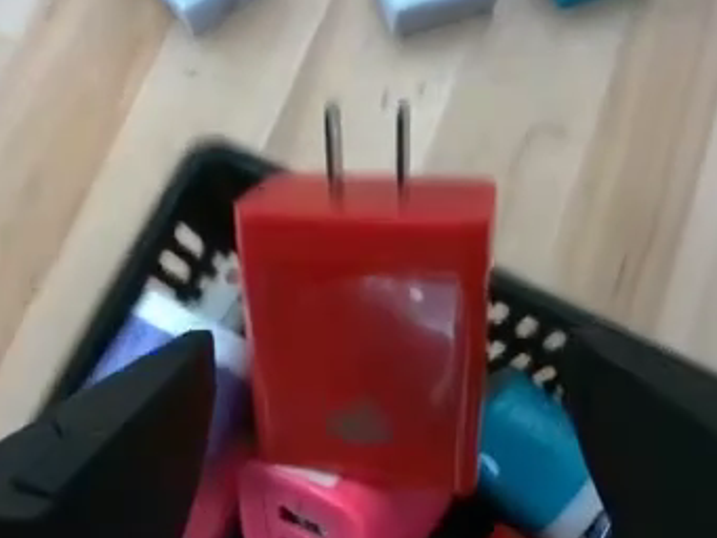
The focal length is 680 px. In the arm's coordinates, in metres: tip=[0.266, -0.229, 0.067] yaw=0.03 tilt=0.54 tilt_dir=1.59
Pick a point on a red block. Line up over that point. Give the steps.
Red block: pixel (352, 421)
Where the gripper would land: (367, 360)
Offset right in the picture ≈ -0.007 m
Offset up in the picture ≈ -0.011 m
Picture right, in the arm's axes = (cos(yaw), sin(yaw)) = (cos(0.03), sin(0.03)) = (1.000, 0.030)
Picture up, in the arm's axes = (-sin(yaw), cos(yaw)) = (-0.030, 1.000)
Move = offset right × picture right + offset up × picture up = -0.007 × (1.000, 0.030) + (-0.011) × (-0.030, 1.000) = (-0.007, -0.011) m
Target = tip + move = (0.266, -0.229) + (-0.007, -0.011) = (0.259, -0.240) m
Distance to move = √((-0.007)² + (-0.011)²) = 0.013 m
Lined up already (within 0.02 m)? 0.013 < 0.02, so yes
